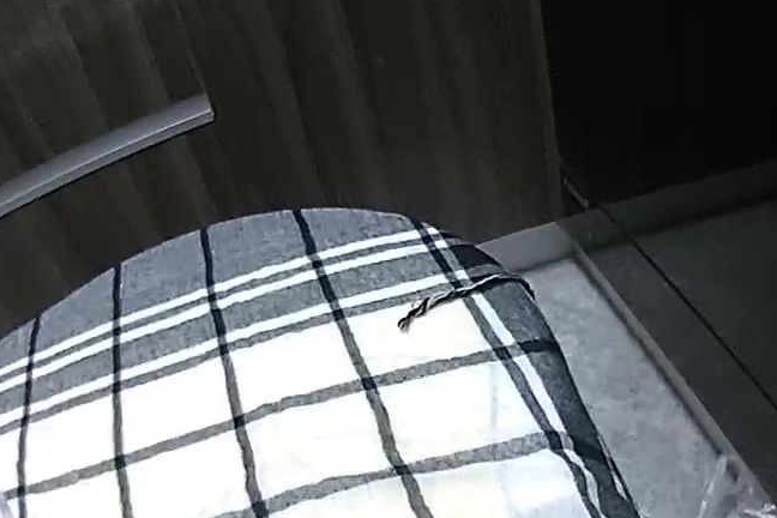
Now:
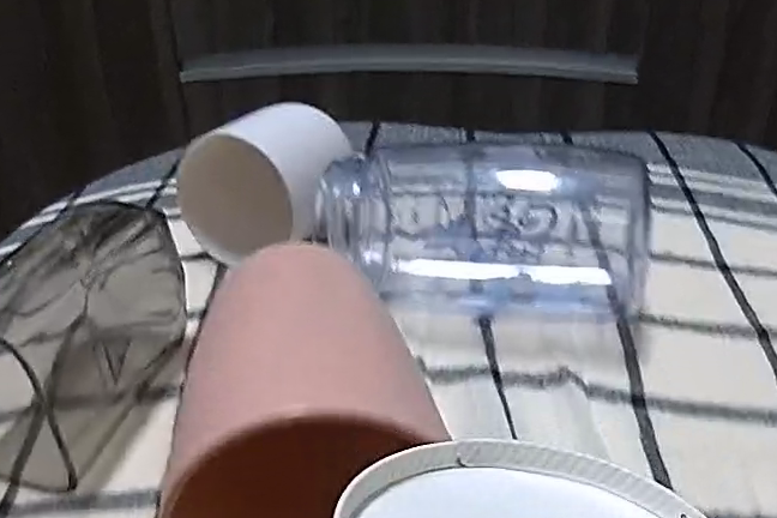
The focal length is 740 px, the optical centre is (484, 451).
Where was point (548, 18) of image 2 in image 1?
[103, 100]
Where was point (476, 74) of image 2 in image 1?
[66, 184]
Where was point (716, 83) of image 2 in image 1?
[291, 78]
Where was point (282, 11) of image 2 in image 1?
out of view
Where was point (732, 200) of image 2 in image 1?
[157, 341]
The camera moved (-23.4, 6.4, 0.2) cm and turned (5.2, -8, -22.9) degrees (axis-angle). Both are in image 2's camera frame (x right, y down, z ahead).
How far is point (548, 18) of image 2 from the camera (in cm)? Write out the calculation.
Same point in image 1: (103, 100)
Lens distortion: too large to triangulate
Estimated depth ≈ 77.3 cm
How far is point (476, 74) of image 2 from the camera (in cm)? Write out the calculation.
Same point in image 1: (66, 184)
Lens distortion: too large to triangulate
Estimated depth ≈ 82.8 cm
